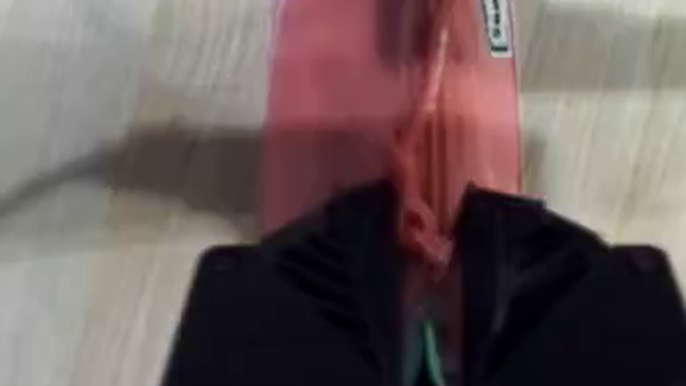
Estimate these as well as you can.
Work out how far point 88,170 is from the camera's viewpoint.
27.0 centimeters
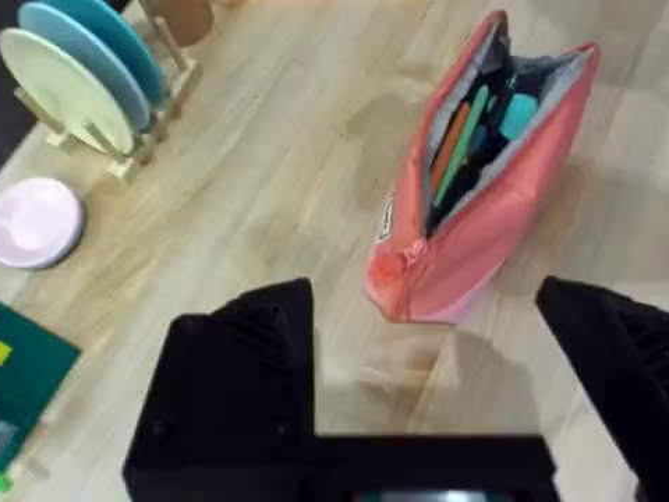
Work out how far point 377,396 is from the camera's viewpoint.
36.3 centimeters
